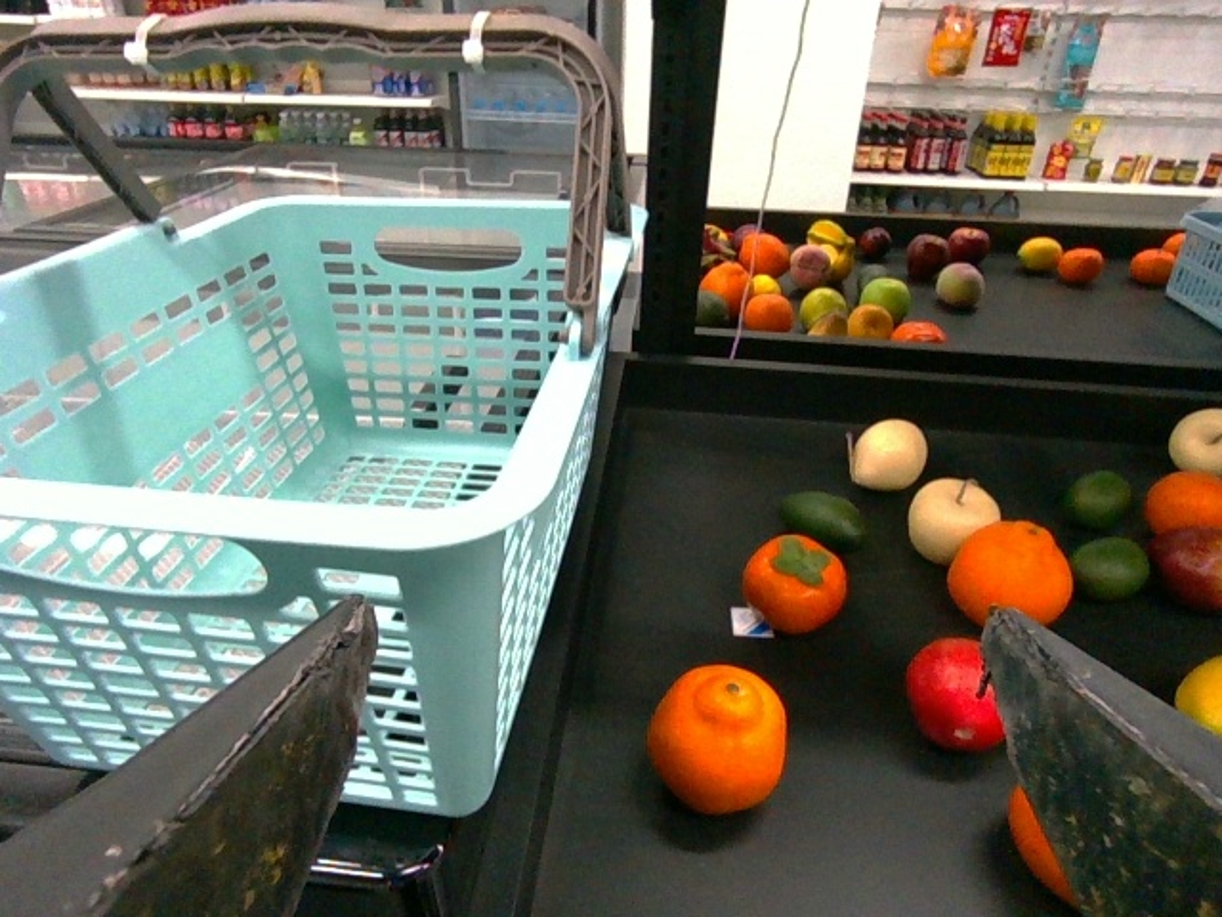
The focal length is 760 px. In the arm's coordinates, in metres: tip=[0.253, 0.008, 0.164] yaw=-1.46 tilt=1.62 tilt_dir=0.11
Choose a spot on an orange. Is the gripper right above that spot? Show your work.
Orange: at (720, 736)
Going straight down, the gripper lands: below the picture
Error right in the picture ≈ 0.071 m
Error up in the picture ≈ 0.266 m
Picture right, in the arm's axes = (cos(yaw), sin(yaw)) = (cos(-1.46), sin(-1.46)) = (0.111, -0.994)
Picture up, in the arm's axes = (-sin(yaw), cos(yaw)) = (0.994, 0.111)
Move = error right × picture right + error up × picture up = 0.071 × (0.111, -0.994) + 0.266 × (0.994, 0.111) = (0.272, -0.041) m
Goal = tip + move = (0.253, 0.008) + (0.272, -0.041) = (0.525, -0.033) m
Distance to move = √(0.272² + (-0.041)²) = 0.275 m
Lined up (within 0.02 m)? 0.275 ≥ 0.02, so no
